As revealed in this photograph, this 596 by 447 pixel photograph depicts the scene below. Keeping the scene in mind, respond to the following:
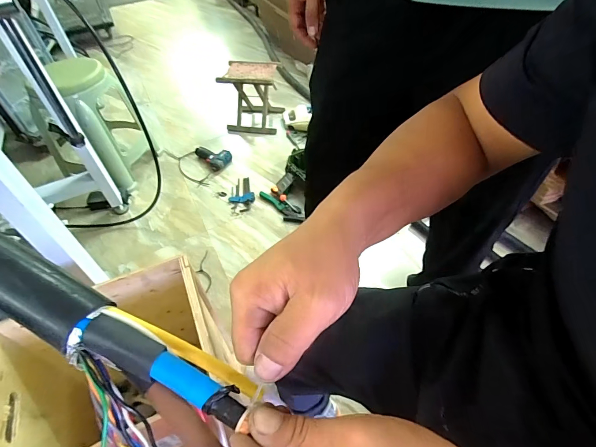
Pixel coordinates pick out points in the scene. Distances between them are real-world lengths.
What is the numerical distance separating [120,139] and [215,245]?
3.487 ft

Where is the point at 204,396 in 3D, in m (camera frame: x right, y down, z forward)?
(-0.053, 0.099, 0.193)

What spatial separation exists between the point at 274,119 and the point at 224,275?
106.5cm

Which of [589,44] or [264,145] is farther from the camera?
[264,145]

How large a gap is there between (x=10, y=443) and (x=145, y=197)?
3.775 feet

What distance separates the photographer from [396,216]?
0.278 metres

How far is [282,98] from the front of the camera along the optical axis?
84.53 inches

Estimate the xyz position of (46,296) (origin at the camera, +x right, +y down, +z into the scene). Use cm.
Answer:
(-15.4, 4.5, 20.8)

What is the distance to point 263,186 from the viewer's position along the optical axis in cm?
155.7

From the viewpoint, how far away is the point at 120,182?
155.4 cm

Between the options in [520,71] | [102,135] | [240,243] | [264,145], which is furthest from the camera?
[264,145]

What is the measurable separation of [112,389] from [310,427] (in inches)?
5.05

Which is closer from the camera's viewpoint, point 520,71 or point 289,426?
point 289,426

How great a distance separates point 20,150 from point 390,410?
241.3 cm

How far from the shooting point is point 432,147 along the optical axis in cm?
27.9

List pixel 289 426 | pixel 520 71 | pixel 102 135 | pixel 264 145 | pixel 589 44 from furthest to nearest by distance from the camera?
1. pixel 264 145
2. pixel 102 135
3. pixel 520 71
4. pixel 589 44
5. pixel 289 426

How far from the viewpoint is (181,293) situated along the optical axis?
76.4 cm

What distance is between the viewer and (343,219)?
0.719 ft

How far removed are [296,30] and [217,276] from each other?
2.867ft

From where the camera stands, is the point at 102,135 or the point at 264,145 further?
the point at 264,145

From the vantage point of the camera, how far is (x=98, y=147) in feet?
4.870

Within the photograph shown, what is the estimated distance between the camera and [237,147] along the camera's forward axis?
1793 mm

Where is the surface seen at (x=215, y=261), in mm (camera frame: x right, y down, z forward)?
(-309, 143, 1271)
